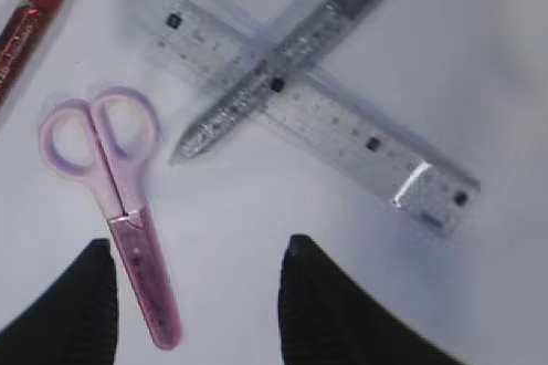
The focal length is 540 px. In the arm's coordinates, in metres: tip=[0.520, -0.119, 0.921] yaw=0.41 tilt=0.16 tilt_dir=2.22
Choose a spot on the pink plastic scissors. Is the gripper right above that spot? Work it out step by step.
Pink plastic scissors: at (113, 176)
Going straight down, the gripper lands at: (200, 124)
Gap right in the picture ≈ -0.040 m
Gap up in the picture ≈ -0.026 m
Picture right, in the arm's axes = (cos(yaw), sin(yaw)) = (cos(0.41), sin(0.41)) = (0.917, 0.399)
Picture up, in the arm's axes = (-sin(yaw), cos(yaw)) = (-0.399, 0.917)
Move = gap right × picture right + gap up × picture up = -0.040 × (0.917, 0.399) + (-0.026) × (-0.399, 0.917) = (-0.026, -0.040) m
Goal = tip + move = (0.520, -0.119) + (-0.026, -0.040) = (0.494, -0.159) m
Distance to move = √((-0.026)² + (-0.040)²) = 0.048 m
Lined up (within 0.02 m)? 0.048 ≥ 0.02, so no
